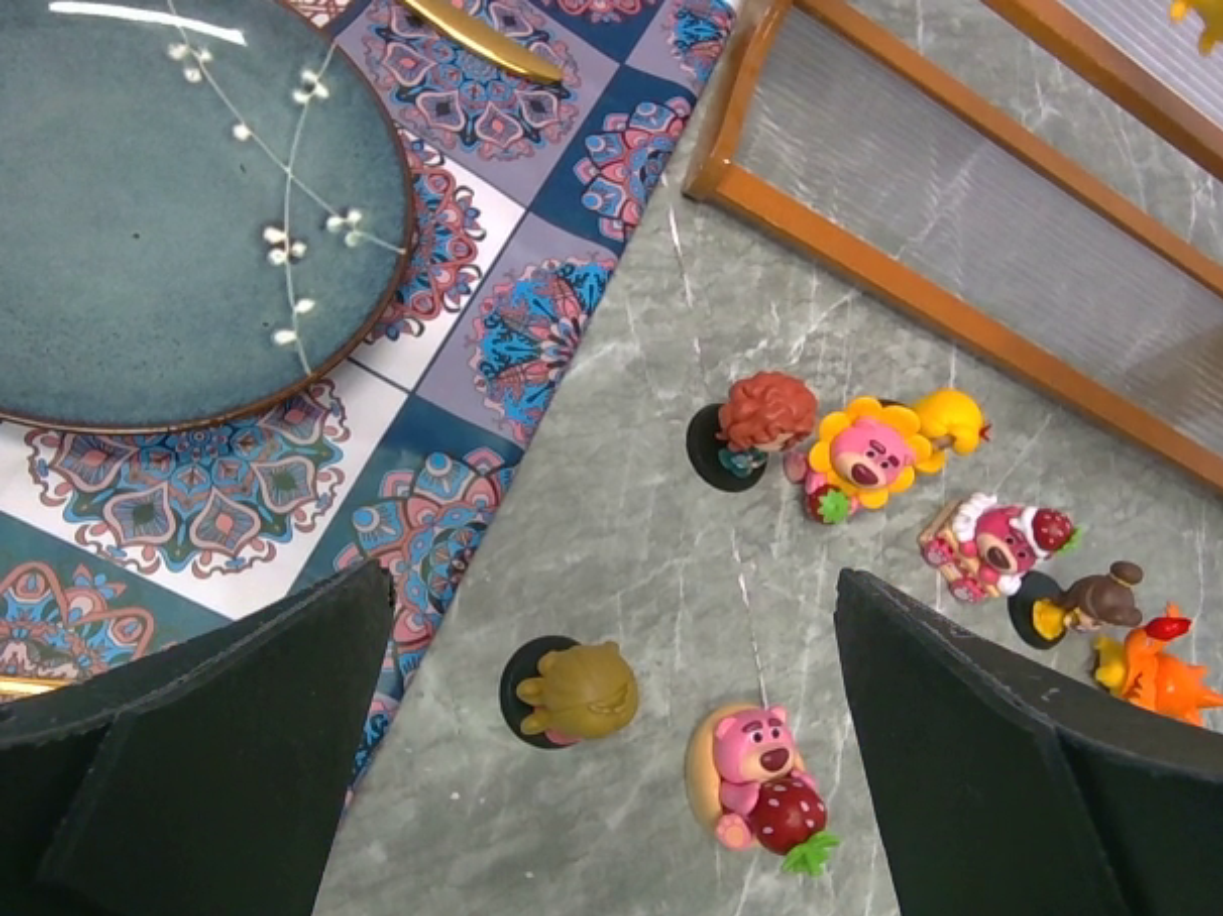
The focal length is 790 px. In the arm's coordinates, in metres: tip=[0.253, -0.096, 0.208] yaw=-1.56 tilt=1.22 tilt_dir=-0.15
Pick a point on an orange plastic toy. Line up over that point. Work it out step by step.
Orange plastic toy: pixel (1137, 670)
Where the gripper would land: (433, 665)
Error right in the picture ≈ 0.385 m
Error up in the picture ≈ 0.013 m
Picture right, in the arm's axes = (cos(yaw), sin(yaw)) = (cos(-1.56), sin(-1.56)) = (0.011, -1.000)
Picture up, in the arm's axes = (-sin(yaw), cos(yaw)) = (1.000, 0.011)
Move = error right × picture right + error up × picture up = 0.385 × (0.011, -1.000) + 0.013 × (1.000, 0.011) = (0.017, -0.385) m
New position = tip + move = (0.253, -0.096) + (0.017, -0.385) = (0.270, -0.481) m
Length of the move = √(0.017² + (-0.385)²) = 0.385 m
Already lined up (within 0.02 m)? 0.385 ≥ 0.02, so no
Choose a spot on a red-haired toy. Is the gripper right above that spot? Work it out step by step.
Red-haired toy: pixel (763, 418)
Where the gripper would land: (433, 665)
Error right in the picture ≈ 0.127 m
Error up in the picture ≈ 0.111 m
Picture right, in the arm's axes = (cos(yaw), sin(yaw)) = (cos(-1.56), sin(-1.56)) = (0.011, -1.000)
Picture up, in the arm's axes = (-sin(yaw), cos(yaw)) = (1.000, 0.011)
Move = error right × picture right + error up × picture up = 0.127 × (0.011, -1.000) + 0.111 × (1.000, 0.011) = (0.112, -0.126) m
New position = tip + move = (0.253, -0.096) + (0.112, -0.126) = (0.365, -0.222) m
Length of the move = √(0.112² + (-0.126)²) = 0.169 m
Lined up (within 0.02 m)? 0.169 ≥ 0.02, so no
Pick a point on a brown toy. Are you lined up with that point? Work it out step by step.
Brown toy: pixel (568, 691)
Where the gripper would land: (433, 665)
Error right in the picture ≈ 0.042 m
Error up in the picture ≈ -0.011 m
Picture right, in the arm's axes = (cos(yaw), sin(yaw)) = (cos(-1.56), sin(-1.56)) = (0.011, -1.000)
Picture up, in the arm's axes = (-sin(yaw), cos(yaw)) = (1.000, 0.011)
Move = error right × picture right + error up × picture up = 0.042 × (0.011, -1.000) + (-0.011) × (1.000, 0.011) = (-0.011, -0.042) m
New position = tip + move = (0.253, -0.096) + (-0.011, -0.042) = (0.242, -0.138) m
Length of the move = √((-0.011)² + (-0.042)²) = 0.043 m
Lined up (within 0.02 m)? 0.043 ≥ 0.02, so no
